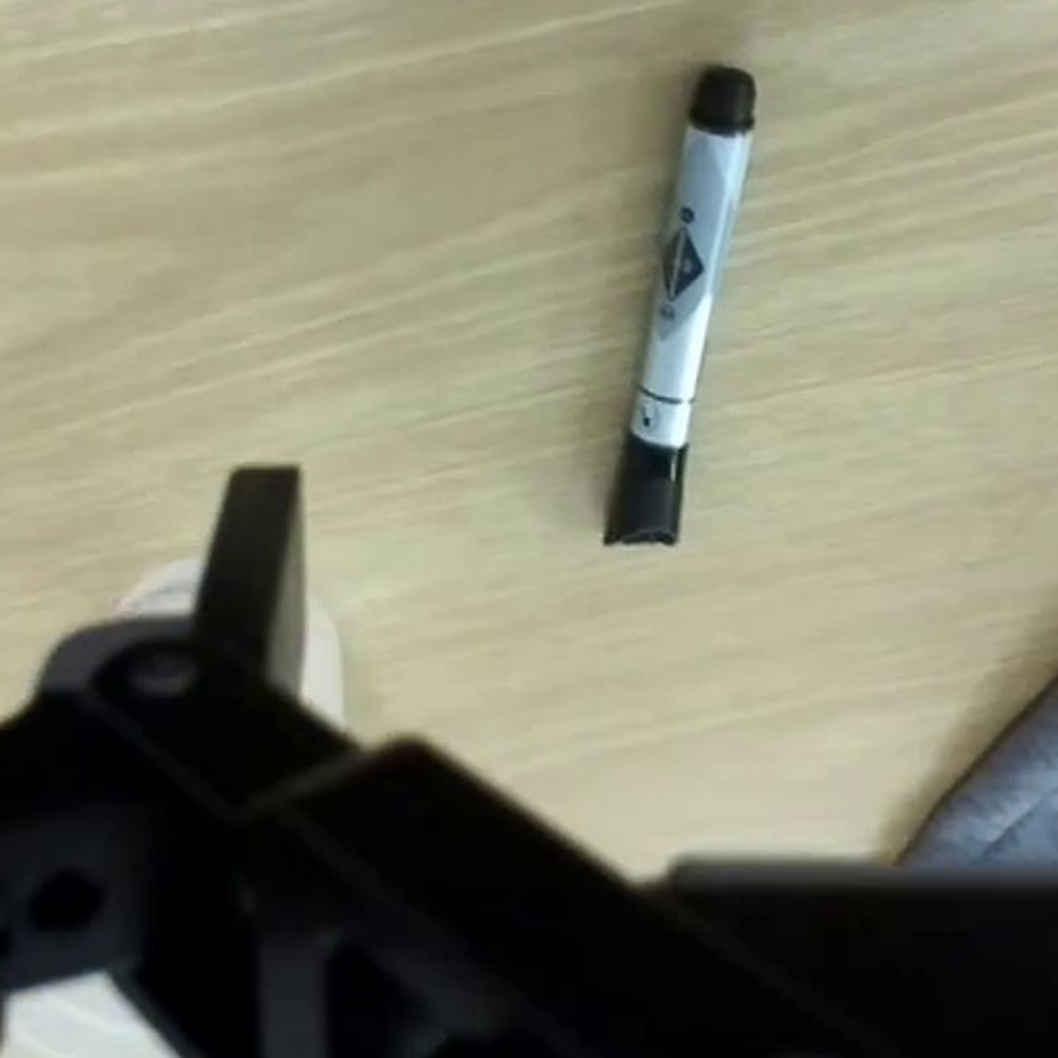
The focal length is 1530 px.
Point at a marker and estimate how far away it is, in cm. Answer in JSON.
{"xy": [720, 109], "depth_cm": 36.5}
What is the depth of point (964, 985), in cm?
8.7
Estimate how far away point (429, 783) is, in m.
0.10
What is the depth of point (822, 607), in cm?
44.5
